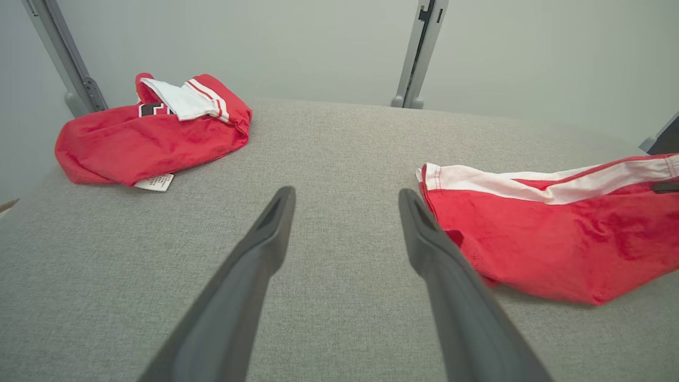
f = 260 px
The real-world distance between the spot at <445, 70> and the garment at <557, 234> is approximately 0.693 meters.
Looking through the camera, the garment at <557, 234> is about 0.272 meters away.
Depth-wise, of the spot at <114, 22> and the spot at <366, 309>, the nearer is the spot at <366, 309>.
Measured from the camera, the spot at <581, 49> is 0.758 meters away.
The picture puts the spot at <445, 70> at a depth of 0.818 meters.
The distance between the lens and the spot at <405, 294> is 0.233 meters.
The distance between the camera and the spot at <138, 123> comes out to 0.313 meters.
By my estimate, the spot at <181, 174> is 0.304 meters from the camera.
